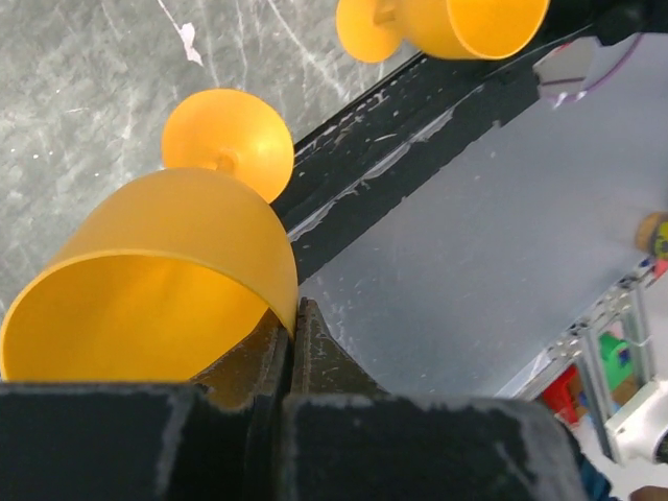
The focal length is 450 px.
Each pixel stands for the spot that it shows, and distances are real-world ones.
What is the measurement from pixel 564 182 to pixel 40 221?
1.996ft

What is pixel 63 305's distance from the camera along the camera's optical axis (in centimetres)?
12.8

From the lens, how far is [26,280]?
364 millimetres

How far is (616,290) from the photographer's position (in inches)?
29.70

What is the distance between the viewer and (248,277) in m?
0.107

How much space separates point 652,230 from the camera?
71.8 cm

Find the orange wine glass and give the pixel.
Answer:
[179,261]

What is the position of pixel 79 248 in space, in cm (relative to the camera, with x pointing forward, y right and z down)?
(10.3, -6.0, 0.0)

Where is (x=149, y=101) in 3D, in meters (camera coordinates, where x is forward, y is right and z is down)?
(0.363, -0.151, -0.122)

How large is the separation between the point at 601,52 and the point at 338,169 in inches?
14.96

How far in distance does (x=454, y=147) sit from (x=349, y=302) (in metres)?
0.211

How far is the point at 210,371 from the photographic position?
8.5 centimetres

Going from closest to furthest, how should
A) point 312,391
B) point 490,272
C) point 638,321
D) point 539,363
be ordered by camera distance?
point 312,391, point 490,272, point 539,363, point 638,321

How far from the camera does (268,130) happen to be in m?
0.245

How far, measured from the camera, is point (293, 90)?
41.4cm

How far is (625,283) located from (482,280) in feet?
1.067

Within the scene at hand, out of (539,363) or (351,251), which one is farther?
(539,363)

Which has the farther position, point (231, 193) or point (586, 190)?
point (586, 190)
